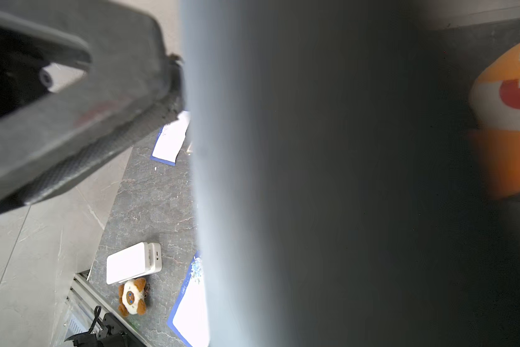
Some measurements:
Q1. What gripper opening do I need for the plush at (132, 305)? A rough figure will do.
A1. Roughly 6 centimeters

